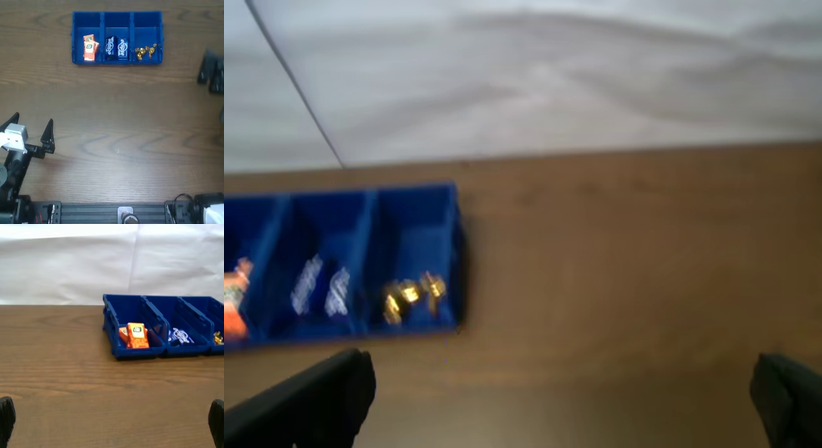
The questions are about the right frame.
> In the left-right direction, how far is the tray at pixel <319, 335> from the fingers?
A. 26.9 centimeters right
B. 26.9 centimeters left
B
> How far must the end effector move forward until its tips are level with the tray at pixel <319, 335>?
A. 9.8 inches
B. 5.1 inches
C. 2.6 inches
A
